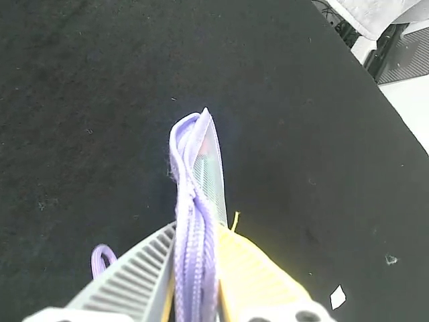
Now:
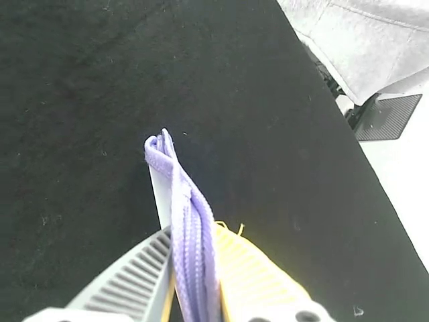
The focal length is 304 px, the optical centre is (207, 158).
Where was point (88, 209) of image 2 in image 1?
[84, 190]
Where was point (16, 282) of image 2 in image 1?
[25, 268]
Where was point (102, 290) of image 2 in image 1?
on the gripper
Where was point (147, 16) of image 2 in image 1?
out of view
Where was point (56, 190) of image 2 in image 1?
[48, 175]
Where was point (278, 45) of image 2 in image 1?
out of view
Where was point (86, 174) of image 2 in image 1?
[75, 155]
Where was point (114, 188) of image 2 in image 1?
[107, 165]
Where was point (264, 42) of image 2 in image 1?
out of view
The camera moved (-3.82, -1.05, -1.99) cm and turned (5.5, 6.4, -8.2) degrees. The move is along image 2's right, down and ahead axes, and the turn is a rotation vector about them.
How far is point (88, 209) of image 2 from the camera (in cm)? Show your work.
Same point in image 1: (84, 190)
Lens distortion: small
Corrected for the turn = (84, 190) rotated by (-5.5, -6.4, 8.2) degrees = (35, 201)
Parallax in x = 35 - 88 = -53 px
Pixels from centre = 35 - 207 = -172 px
Depth = (focal length * move right - pixels from centre * move ahead) / parallax = (304 * (-3.82) - (-172) * (-1.99)) / (-53) = (-1161.28 - 342.28) / (-53) = -1503.56 / (-53) = 28.4 cm
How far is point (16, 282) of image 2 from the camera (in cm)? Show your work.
Same point in image 1: (25, 268)
Lens distortion: small
Corrected for the turn = (25, 268) rotated by (-5.5, -6.4, 8.2) degrees = (-51, 280)
Parallax in x = -51 - 16 = -67 px
Pixels from centre = -51 - 207 = -258 px
Depth = (focal length * move right - pixels from centre * move ahead) / parallax = (304 * (-3.82) - (-258) * (-1.99)) / (-67) = (-1161.28 - 513.42) / (-67) = -1674.7 / (-67) = 25.0 cm
